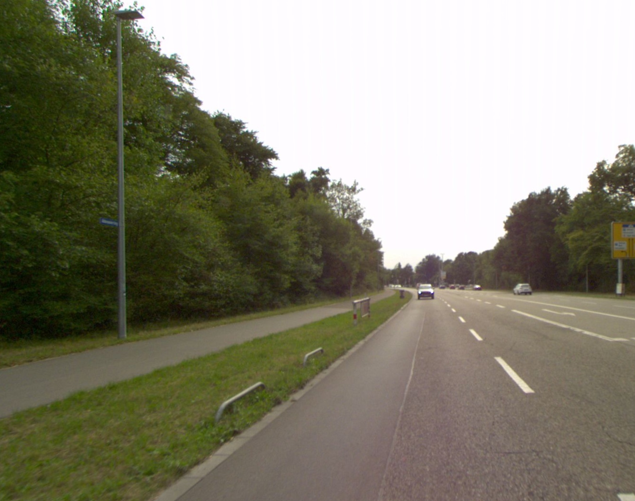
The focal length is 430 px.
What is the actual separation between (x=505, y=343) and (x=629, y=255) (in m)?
29.5

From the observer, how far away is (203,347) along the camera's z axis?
1256cm

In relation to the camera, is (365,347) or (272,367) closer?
(272,367)

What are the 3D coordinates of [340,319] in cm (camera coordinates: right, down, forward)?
(133, 339, 2155)

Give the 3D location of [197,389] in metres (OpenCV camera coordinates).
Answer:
(-1.86, 2.32, 7.75)

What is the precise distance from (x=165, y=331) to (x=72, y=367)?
643cm

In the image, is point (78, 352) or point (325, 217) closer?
point (78, 352)

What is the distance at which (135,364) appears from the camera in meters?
10.2

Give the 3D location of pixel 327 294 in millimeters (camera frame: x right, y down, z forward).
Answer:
(1257, 4077, 40524)

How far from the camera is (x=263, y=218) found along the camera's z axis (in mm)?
24830

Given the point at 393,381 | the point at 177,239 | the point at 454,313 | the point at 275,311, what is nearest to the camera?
the point at 393,381

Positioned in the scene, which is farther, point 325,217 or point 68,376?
point 325,217

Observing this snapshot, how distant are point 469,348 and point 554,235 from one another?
63.7 meters

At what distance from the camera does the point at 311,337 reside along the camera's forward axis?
14.6m

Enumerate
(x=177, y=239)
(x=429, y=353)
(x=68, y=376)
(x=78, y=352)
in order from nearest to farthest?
1. (x=68, y=376)
2. (x=429, y=353)
3. (x=78, y=352)
4. (x=177, y=239)

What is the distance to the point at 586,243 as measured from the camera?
4607 centimetres

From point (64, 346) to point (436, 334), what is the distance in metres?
10.2

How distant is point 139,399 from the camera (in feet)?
23.8

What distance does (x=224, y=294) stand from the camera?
2085 centimetres

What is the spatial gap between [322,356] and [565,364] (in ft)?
17.2

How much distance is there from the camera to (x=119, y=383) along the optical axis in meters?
8.47

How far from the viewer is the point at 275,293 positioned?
88.9ft

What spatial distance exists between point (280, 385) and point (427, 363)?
3169 mm
